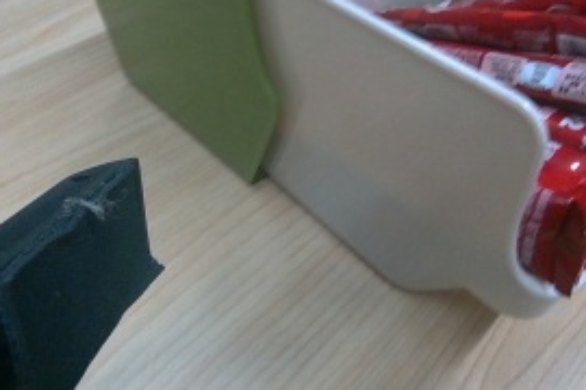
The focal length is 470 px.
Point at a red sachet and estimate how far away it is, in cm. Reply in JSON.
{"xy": [537, 31], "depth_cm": 18.5}
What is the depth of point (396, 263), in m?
0.18
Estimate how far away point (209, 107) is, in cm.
20.6
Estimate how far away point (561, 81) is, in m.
0.17
